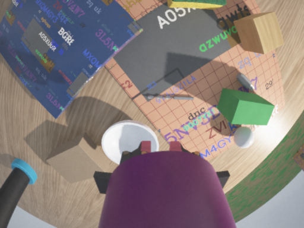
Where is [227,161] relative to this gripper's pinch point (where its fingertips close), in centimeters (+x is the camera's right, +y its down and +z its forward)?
(16.0, 7.6, 14.7)

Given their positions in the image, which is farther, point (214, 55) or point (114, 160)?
point (114, 160)

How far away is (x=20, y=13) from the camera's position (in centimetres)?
10.9

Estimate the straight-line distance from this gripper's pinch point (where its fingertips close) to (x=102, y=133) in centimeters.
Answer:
13.7

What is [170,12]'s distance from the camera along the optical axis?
0.16 meters

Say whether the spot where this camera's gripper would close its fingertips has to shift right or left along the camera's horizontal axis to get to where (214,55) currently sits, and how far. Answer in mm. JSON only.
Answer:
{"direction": "right", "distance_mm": 81}

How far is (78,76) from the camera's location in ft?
0.53

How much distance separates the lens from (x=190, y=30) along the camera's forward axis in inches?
6.59

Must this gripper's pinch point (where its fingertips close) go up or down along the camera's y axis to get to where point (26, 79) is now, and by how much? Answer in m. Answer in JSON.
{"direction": "up", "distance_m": 0.081}

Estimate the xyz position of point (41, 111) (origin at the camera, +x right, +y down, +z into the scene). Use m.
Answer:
(-0.201, -0.005, 0.214)

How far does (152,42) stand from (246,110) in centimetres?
15.6

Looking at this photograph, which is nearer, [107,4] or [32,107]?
[107,4]

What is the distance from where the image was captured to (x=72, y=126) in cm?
23.0

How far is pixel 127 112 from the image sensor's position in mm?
222

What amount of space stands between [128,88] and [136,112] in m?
0.04

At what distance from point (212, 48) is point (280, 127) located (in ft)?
0.86

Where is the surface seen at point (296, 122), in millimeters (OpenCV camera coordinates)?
(2148, 128, 1405)

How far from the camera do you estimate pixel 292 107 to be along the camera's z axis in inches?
9.00

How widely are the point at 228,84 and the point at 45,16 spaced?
278 millimetres

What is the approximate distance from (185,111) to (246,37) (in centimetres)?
14.5

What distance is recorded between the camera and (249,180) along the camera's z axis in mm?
1895

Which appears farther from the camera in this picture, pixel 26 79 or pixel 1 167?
pixel 1 167

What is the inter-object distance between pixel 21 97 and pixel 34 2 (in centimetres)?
17.4

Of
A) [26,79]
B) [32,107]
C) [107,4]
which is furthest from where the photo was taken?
[32,107]

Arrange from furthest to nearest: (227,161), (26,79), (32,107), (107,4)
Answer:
(227,161), (32,107), (26,79), (107,4)

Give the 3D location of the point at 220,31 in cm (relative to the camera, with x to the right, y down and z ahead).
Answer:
(9.6, -11.5, 16.7)

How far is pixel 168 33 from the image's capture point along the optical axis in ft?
0.56
